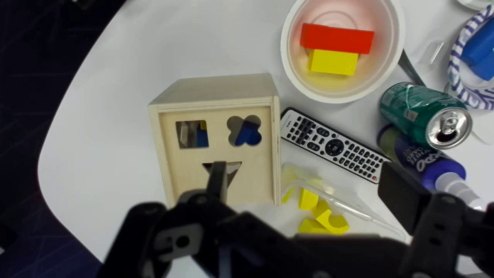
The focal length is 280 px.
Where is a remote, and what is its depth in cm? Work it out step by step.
Pixel: (334, 146)
Edge pixels: (324, 158), (338, 131)
Span in pixels = √((338 - 324)² + (158 - 131)²) = 30 px
Real span ≈ 5.1 cm
Distance from the camera = focal length · real span / span in pixels = 280 · 5.1 / 30 = 47.6 cm
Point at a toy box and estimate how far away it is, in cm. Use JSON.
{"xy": [181, 170], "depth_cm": 35.4}
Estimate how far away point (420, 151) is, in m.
0.373
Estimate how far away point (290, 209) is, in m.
0.526
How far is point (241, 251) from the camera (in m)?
0.087
